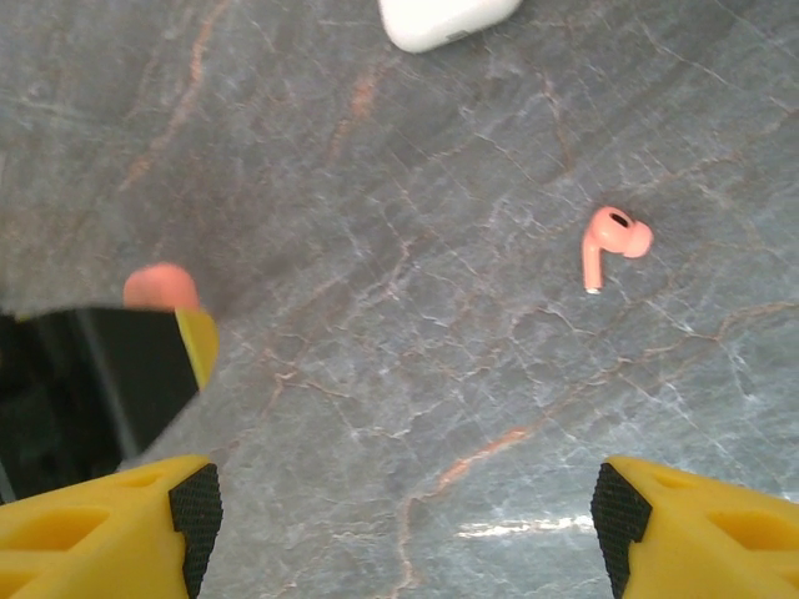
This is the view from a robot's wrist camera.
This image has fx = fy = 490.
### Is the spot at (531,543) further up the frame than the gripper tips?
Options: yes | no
no

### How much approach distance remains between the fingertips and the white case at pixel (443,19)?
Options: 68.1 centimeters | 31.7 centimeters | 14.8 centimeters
14.8 centimeters

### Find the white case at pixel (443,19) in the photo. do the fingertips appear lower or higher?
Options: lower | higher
lower

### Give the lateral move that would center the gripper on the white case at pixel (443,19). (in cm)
Right by 1.5 centimeters

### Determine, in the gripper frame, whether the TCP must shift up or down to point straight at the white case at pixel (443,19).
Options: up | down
up

